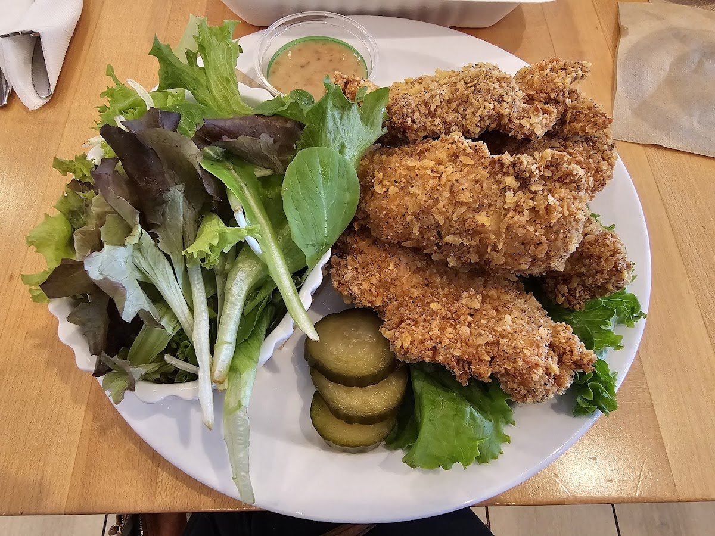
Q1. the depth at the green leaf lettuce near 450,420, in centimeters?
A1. 34 cm

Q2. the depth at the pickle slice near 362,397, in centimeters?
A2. 34 cm

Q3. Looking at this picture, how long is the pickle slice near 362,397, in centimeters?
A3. 4 cm

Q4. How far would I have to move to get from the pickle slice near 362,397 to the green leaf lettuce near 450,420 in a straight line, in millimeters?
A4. 47 mm

